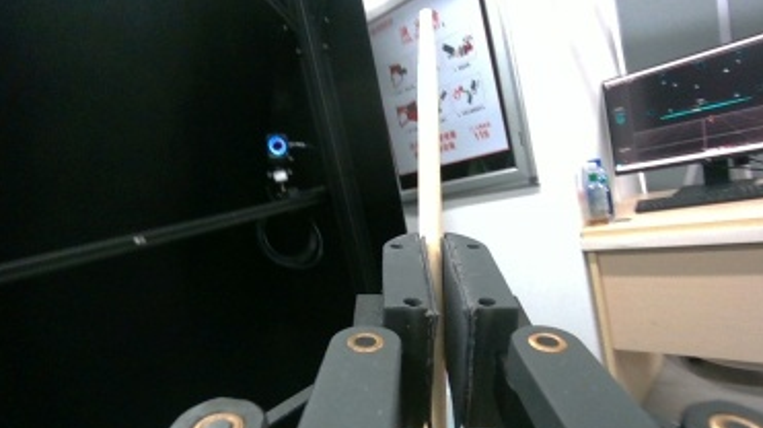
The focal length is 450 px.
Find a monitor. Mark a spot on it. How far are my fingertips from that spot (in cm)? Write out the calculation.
Where the fingertips would meet: at (429, 268), depth ≈ 11.2 cm
Monitor: at (733, 103), depth ≈ 140.0 cm
Forward = object depth − fingertip depth = 140.0 − 11.2 = 128.8 cm
Right of the fingertips ≈ 106.2 cm
Down from the fingertips ≈ -44.4 cm
Total distance = √(forward² + right² + down²) = √(128.8² + 106.2² + (-44.4)²) = 172.7 cm
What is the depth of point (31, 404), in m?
1.059
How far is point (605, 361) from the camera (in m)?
1.493
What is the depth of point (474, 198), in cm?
162.5
